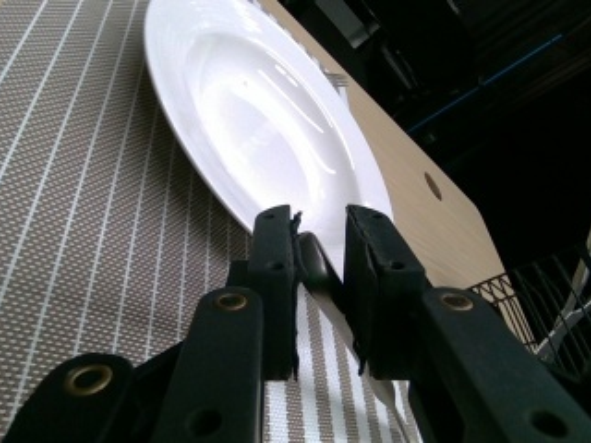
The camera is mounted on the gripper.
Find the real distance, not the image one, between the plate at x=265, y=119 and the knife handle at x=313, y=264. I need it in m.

A straight line from the plate at x=265, y=119 to the knife handle at x=313, y=264 would be 0.211 metres long.

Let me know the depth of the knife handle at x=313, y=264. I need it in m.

The knife handle at x=313, y=264 is at a depth of 0.094 metres.

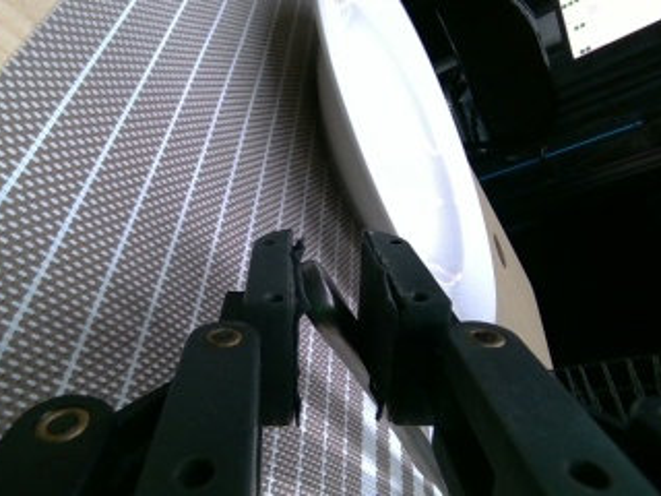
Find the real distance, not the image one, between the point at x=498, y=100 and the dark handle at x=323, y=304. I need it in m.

A straight line from the point at x=498, y=100 to the dark handle at x=323, y=304 would be 1.206 metres long.

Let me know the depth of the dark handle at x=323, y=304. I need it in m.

The dark handle at x=323, y=304 is at a depth of 0.093 metres.

